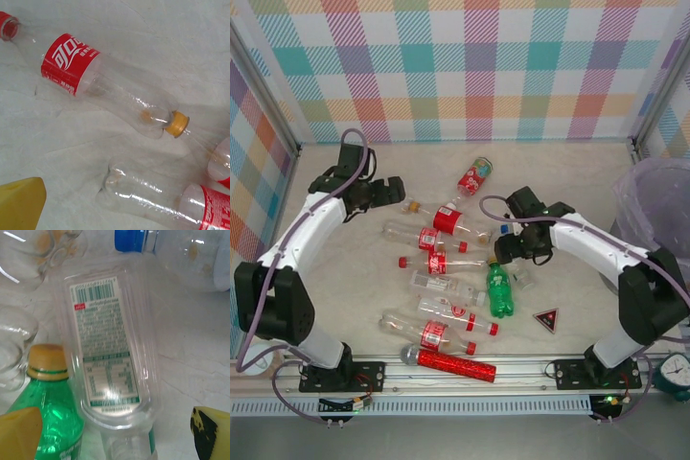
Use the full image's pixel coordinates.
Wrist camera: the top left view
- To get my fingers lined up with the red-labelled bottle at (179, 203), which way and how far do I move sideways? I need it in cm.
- 4.8 cm to the right.
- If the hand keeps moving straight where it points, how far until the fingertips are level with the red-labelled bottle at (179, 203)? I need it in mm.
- 84 mm.
